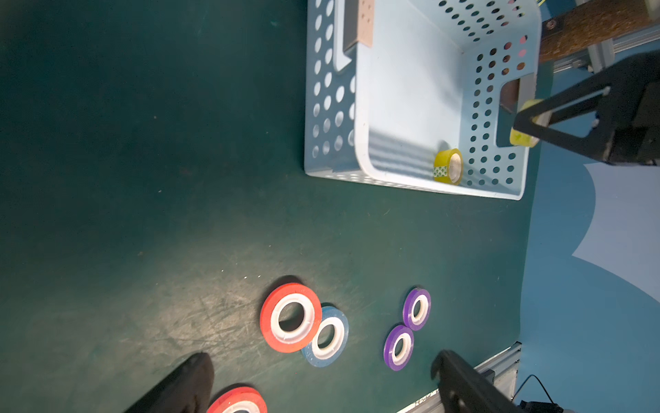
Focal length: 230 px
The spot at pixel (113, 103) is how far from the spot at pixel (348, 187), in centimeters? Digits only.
17.8

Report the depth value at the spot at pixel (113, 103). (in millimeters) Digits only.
129

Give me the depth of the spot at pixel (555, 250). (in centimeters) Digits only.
56.3

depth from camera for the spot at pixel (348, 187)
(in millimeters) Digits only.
232

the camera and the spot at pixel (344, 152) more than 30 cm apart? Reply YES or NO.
NO

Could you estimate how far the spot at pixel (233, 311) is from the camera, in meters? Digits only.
0.177

